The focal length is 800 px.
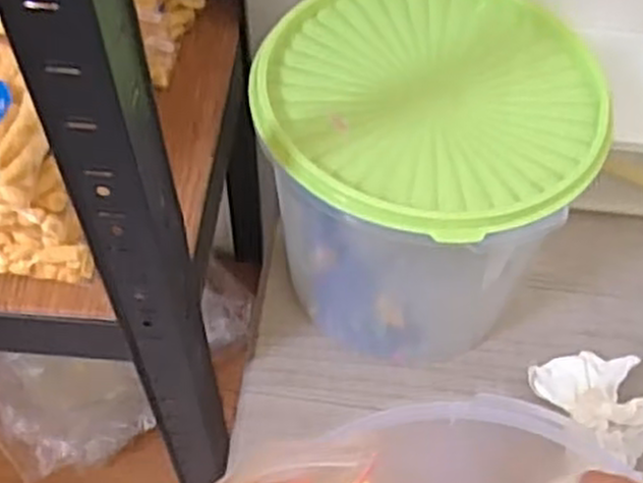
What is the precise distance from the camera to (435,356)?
22.71 inches

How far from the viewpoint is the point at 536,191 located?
0.43m

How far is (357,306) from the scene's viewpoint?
1.925 feet

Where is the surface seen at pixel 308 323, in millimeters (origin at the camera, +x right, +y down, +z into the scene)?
(-8, 60, 586)

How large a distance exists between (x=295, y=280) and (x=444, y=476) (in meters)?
0.18

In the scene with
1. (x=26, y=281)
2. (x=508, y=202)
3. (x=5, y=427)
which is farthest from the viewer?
(x=5, y=427)

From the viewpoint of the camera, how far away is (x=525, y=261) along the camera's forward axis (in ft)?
2.07

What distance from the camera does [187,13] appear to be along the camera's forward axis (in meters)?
0.63

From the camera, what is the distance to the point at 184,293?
1.622 feet

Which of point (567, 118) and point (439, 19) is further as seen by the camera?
point (439, 19)

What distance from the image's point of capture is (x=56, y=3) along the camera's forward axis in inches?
11.99

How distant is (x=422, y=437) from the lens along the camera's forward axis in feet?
1.66

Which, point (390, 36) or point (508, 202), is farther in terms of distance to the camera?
point (390, 36)

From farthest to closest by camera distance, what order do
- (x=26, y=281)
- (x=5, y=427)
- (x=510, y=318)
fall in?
(x=5, y=427), (x=510, y=318), (x=26, y=281)

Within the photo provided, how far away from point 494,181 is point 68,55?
0.23 m

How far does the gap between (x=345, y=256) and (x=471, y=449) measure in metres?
0.18

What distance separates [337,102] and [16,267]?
0.21 m

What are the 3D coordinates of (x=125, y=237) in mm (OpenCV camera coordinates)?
(-98, -1, 415)

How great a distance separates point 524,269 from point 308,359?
18.8 cm

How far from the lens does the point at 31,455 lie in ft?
2.52

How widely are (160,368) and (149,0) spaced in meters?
0.26

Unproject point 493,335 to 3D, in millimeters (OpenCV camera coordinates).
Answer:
(130, 71, 589)

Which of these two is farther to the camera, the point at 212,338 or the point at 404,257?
the point at 212,338
